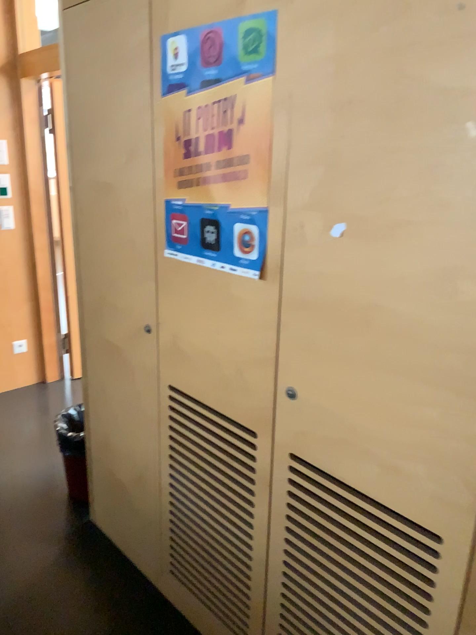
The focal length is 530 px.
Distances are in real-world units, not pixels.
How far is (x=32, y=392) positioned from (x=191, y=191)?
2688mm

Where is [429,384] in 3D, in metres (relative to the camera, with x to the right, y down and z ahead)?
(0.37, 0.14, 1.01)

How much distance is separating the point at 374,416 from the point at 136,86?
3.78ft

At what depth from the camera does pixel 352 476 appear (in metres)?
1.20

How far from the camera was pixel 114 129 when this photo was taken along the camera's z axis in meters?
1.69

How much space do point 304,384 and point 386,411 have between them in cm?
22

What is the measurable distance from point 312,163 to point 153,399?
3.34 feet

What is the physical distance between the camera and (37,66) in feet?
10.3

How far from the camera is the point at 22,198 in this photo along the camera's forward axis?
3.45m

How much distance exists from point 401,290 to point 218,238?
553 mm

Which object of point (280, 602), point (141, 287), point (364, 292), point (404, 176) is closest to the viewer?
point (404, 176)

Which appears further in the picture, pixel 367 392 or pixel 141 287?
pixel 141 287

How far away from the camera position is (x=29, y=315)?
3.65m

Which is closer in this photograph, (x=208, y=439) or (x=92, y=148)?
(x=208, y=439)

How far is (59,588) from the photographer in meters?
2.00

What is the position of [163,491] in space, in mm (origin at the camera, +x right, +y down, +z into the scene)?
(-262, 644, 1885)

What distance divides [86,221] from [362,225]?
46.7 inches

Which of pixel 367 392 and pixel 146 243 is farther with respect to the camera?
pixel 146 243

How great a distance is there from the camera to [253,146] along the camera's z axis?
1253 mm

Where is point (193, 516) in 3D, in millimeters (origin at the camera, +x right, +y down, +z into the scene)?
(-146, 687, 1767)

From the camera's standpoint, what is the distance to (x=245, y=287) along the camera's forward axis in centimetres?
136

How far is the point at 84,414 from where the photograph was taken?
2.26m

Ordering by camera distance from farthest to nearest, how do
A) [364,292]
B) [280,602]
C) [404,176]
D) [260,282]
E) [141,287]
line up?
[141,287] > [280,602] > [260,282] > [364,292] > [404,176]
